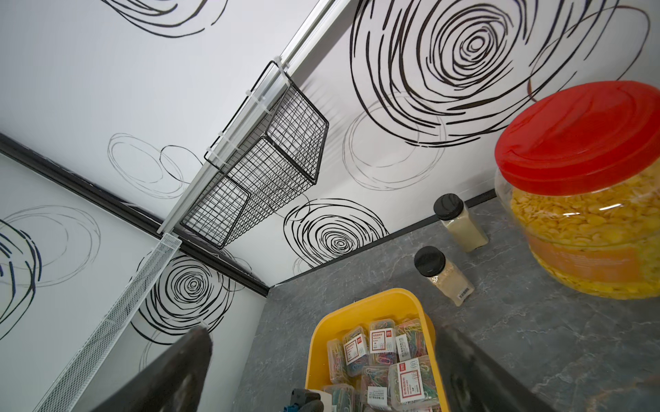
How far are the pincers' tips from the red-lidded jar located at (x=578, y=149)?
24.3 cm away.
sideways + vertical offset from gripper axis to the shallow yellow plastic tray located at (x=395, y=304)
Shift 12.6 cm right and 24.1 cm down.
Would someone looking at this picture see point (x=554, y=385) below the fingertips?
Yes.
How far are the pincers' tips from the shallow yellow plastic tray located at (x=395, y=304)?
35.8 cm away.
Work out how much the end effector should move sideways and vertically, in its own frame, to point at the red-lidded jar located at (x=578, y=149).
You'd move 20.5 cm right and 4.3 cm up.
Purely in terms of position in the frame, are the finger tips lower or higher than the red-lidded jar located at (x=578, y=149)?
The finger tips are lower in the frame.
